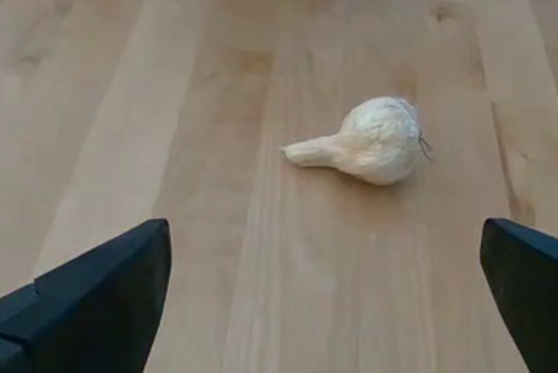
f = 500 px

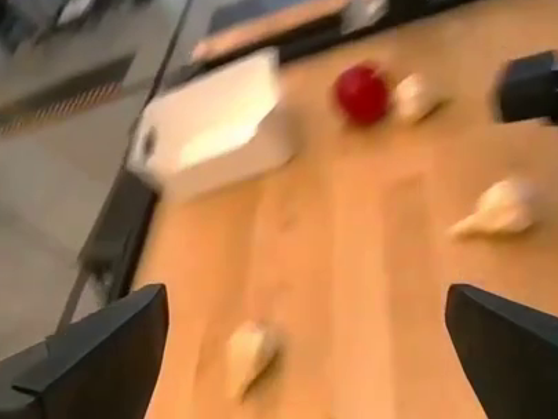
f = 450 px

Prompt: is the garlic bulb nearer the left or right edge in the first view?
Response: right

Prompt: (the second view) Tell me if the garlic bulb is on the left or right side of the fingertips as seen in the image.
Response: right

